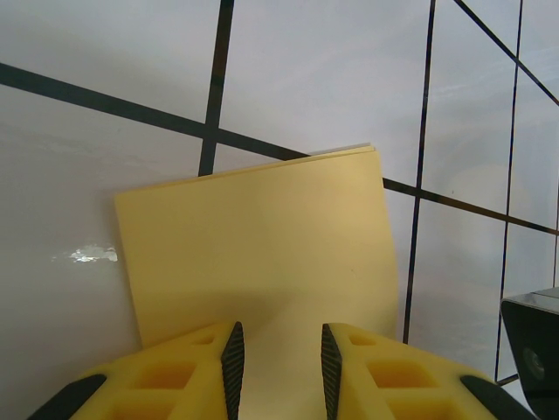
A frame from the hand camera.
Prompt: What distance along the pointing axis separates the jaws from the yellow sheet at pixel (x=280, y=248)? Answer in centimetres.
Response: The yellow sheet at pixel (x=280, y=248): 2.1 cm.

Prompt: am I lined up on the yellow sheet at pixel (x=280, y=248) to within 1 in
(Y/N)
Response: Y

